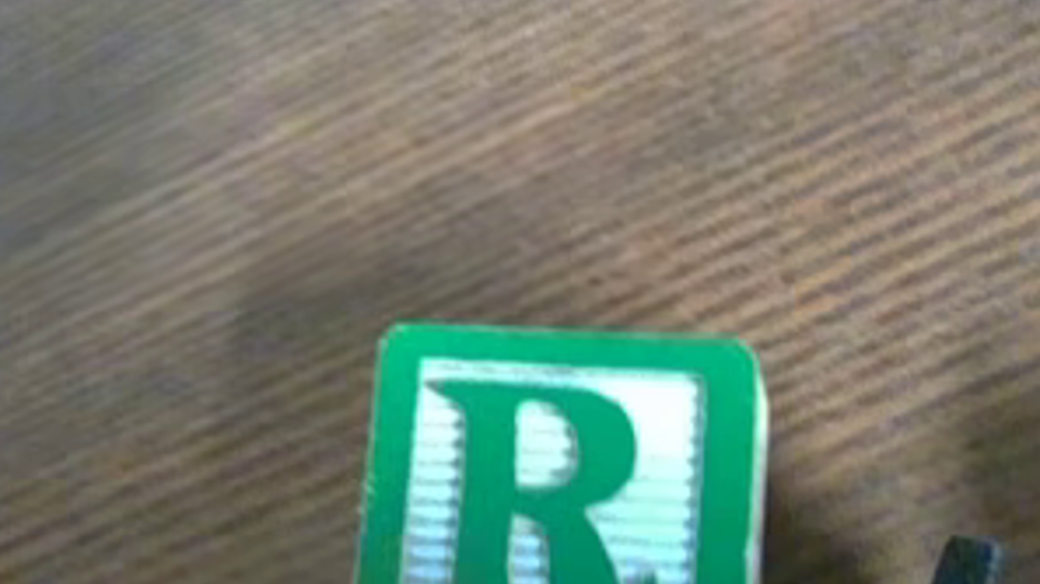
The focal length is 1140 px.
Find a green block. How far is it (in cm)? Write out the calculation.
Location: (565, 445)
Opposite edges: (364, 527), (759, 547)
Size in the image = sqrt((759 - 364)^2 + (547 - 527)^2) = 396 px
Actual size ≈ 3.2 cm
Distance = focal length * actual size / size in the image = 1140 * 3.2 / 396 = 9.2 cm
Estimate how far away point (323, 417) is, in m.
0.13
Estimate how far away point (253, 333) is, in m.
0.13
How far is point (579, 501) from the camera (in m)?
0.09
